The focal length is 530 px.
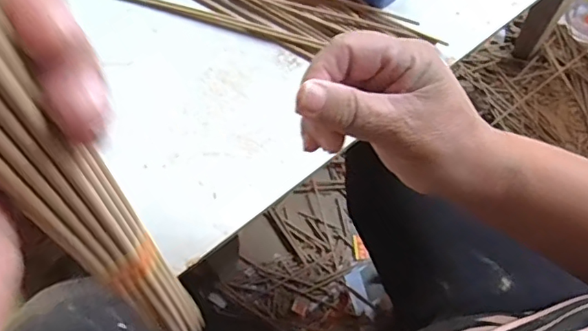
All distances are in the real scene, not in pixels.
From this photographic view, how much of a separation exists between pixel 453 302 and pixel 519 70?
630 millimetres

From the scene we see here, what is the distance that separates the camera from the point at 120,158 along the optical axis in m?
0.436

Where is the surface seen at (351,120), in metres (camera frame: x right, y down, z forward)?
(0.027, -0.021, 0.243)

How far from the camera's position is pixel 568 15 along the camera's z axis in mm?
939

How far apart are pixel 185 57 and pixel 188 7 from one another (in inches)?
2.11

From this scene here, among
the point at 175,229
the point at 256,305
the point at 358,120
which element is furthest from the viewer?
the point at 256,305

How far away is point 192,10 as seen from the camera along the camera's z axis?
19.25 inches

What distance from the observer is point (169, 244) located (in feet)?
1.355

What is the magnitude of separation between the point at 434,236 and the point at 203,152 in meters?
0.210

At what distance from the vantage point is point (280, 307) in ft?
2.664

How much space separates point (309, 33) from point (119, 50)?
0.570ft

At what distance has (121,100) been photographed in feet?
1.497

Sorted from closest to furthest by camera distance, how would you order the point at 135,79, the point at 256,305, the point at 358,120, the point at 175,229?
the point at 358,120, the point at 175,229, the point at 135,79, the point at 256,305

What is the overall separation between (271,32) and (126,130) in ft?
0.513

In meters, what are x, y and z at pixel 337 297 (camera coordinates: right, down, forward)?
(0.066, 0.199, 0.815)

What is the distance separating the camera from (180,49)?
1.562 feet

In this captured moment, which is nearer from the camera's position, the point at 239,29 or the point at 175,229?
the point at 175,229

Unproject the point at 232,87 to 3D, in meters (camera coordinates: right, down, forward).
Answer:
(-0.055, -0.069, 0.462)

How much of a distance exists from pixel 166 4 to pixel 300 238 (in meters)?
0.467

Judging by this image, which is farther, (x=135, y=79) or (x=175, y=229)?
(x=135, y=79)

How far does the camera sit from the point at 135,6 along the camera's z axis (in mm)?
490

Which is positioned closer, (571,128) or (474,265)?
(474,265)

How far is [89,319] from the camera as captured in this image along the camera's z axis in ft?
1.220
